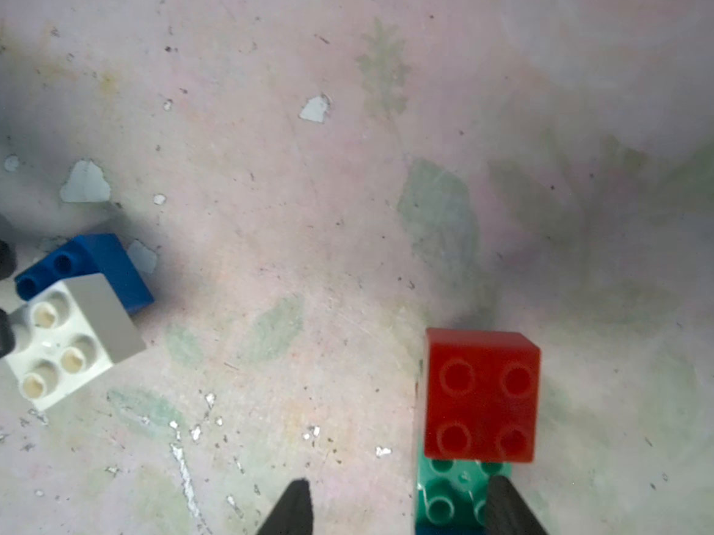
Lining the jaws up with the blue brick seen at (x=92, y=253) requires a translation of 11.4 centimeters left and 1.8 centimeters up.
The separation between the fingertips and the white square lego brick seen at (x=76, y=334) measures 12.0 centimeters.
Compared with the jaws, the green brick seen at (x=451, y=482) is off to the right.
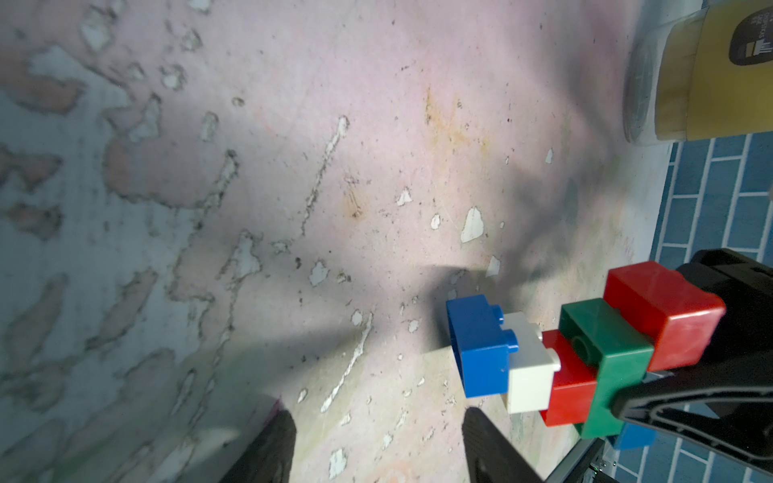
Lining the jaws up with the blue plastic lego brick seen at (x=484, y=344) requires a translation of 4.3 centimeters right and 0.9 centimeters up.
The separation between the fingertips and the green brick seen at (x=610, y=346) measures 10.7 centimeters.
